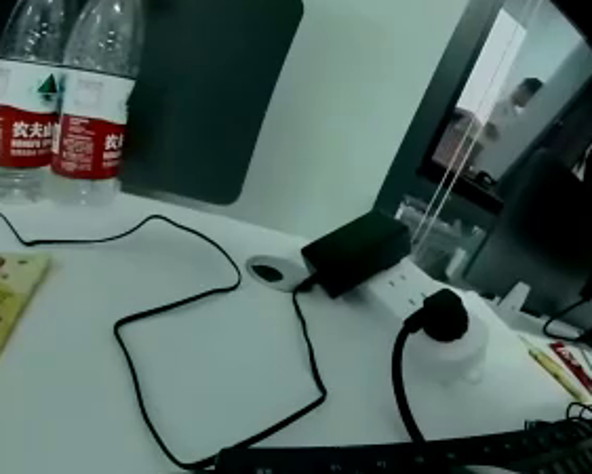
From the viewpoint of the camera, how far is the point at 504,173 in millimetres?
896

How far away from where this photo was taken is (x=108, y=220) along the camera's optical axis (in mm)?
274

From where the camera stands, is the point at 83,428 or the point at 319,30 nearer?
the point at 83,428

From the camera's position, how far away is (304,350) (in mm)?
194

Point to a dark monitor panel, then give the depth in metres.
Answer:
(222,43), 0.302 metres

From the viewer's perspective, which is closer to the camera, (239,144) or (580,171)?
(239,144)

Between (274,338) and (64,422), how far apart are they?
12.8cm

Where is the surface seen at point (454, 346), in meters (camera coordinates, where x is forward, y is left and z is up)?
(0.200, -0.113, -0.075)

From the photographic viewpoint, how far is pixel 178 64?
302 mm

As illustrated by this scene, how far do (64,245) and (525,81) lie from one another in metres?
1.070

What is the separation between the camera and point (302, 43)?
1.617 ft

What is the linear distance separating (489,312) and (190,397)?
0.396 m

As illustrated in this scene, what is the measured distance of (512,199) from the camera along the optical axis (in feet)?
1.320

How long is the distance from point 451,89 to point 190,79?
548 mm

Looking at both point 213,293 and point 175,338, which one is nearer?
point 175,338

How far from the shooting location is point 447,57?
58.6cm

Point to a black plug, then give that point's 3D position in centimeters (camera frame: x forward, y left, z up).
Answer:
[443, 317], at (20.1, -10.2, -5.3)

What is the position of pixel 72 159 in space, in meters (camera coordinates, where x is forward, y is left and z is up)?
(0.248, 0.185, 0.072)

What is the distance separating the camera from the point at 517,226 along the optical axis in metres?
0.414
